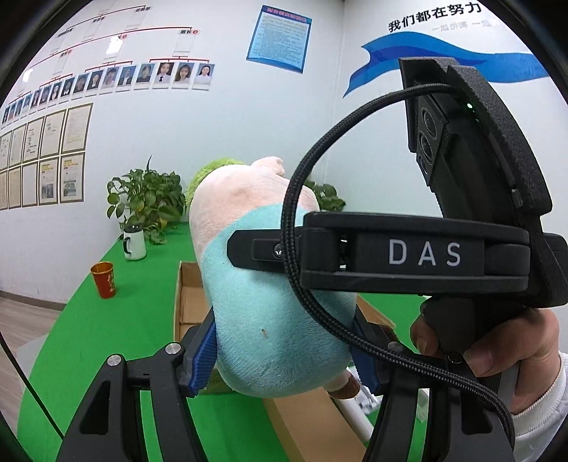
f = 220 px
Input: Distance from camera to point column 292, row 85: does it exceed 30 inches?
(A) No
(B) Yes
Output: B
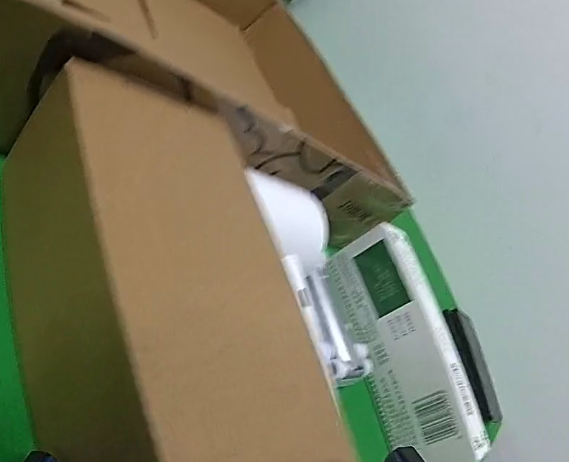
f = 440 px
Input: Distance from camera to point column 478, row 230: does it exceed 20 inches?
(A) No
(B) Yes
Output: B
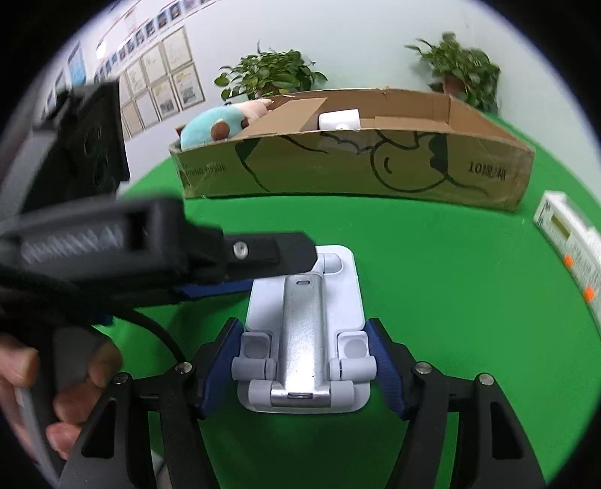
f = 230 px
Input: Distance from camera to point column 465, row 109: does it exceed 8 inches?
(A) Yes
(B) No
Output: A
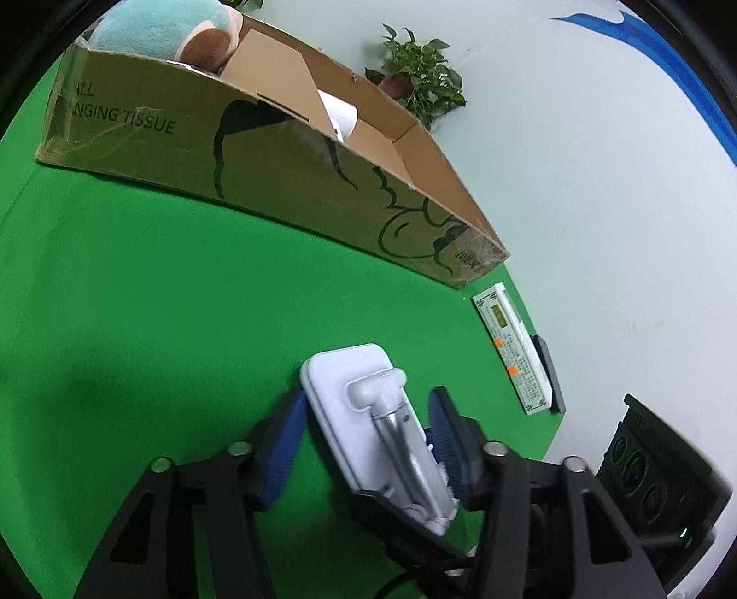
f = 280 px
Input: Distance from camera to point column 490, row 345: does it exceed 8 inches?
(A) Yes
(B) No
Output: A
